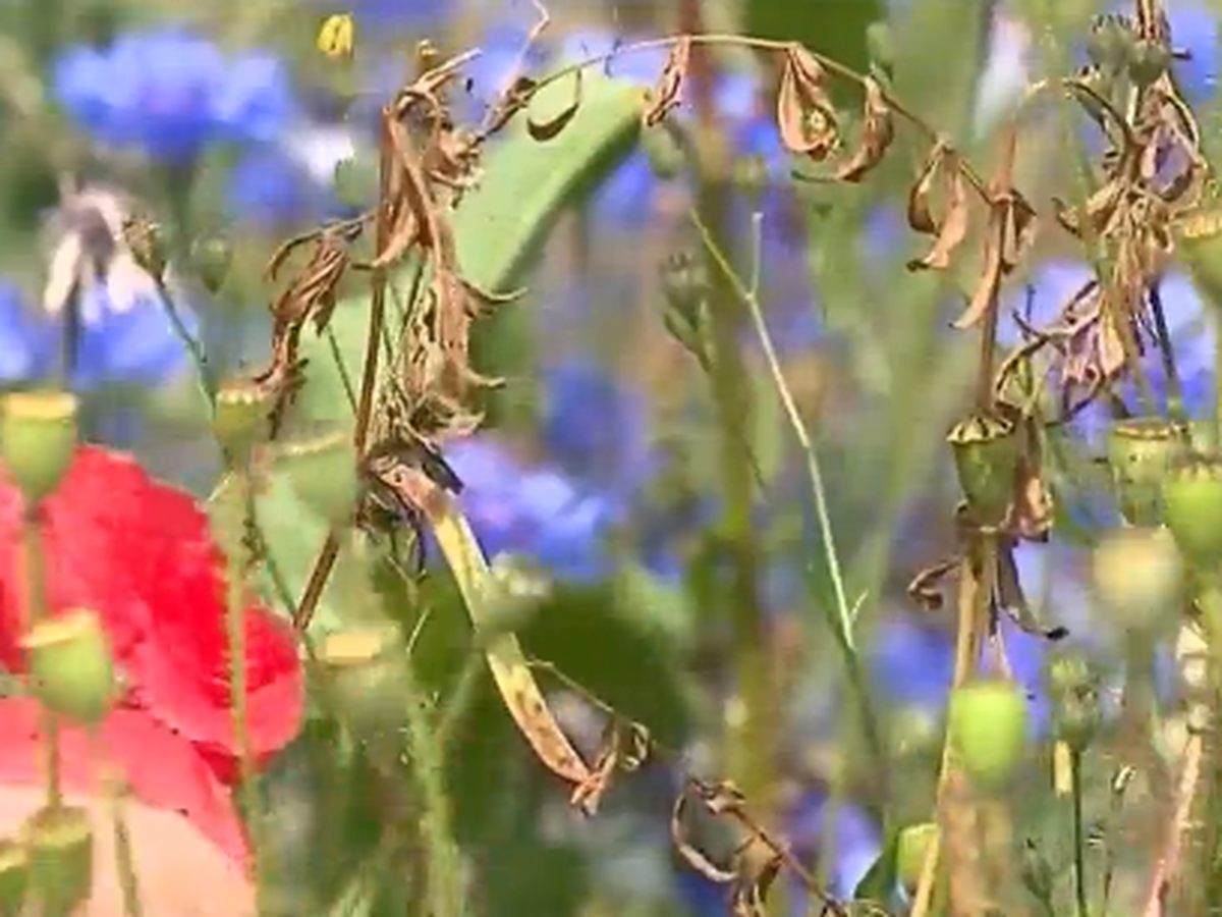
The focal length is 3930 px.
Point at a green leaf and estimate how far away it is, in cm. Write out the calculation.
Position in the image: (483, 261)
Edge pixels: (263, 534), (610, 79)
Size in the image = √((610 − 263)² + (534 − 79)²) = 572 px
Actual size ≈ 10.2 cm
Distance from the camera = focal length × actual size / size in the image = 3930 × 10.2 / 572 = 70.1 cm
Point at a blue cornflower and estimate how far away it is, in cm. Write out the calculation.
Position in the image: (173, 94)
Edge pixels: (54, 82), (293, 102)
Size in the image = √((293 − 54)² + (102 − 82)²) = 240 px
Actual size ≈ 4.6 cm
Distance from the camera = focal length × actual size / size in the image = 3930 × 4.6 / 240 = 75.3 cm
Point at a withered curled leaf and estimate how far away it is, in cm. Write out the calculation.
Position in the image: (952, 215)
Edge pixels: (935, 269), (942, 143)
Size in the image = √((942 − 935)² + (269 − 143)²) = 126 px
Actual size ≈ 1.7 cm
Distance from the camera = focal length × actual size / size in the image = 3930 × 1.7 / 126 = 53.0 cm
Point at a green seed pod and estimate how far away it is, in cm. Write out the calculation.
Position in the image: (72, 666)
Edge pixels: (55, 617), (93, 723)
Size in the image = √((93 − 55)² + (723 − 617)²) = 113 px
Actual size ≈ 1.3 cm
Distance from the camera = focal length × actual size / size in the image = 3930 × 1.3 / 113 = 45.2 cm
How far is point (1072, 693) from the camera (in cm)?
53.0
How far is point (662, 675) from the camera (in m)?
0.63
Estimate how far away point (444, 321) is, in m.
0.53
